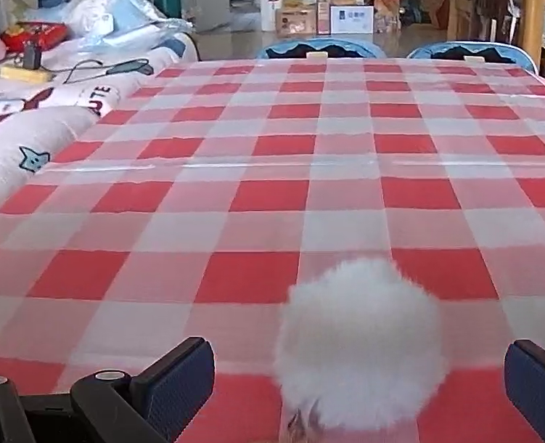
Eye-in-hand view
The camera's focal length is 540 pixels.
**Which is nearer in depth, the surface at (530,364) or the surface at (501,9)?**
The surface at (530,364).

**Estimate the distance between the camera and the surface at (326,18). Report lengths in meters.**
3.37m.

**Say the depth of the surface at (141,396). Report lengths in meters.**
0.10m.

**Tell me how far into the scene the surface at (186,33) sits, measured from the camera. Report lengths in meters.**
1.49m.

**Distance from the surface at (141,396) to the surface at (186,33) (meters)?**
1.52m.

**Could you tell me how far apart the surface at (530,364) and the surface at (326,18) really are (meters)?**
3.54m.

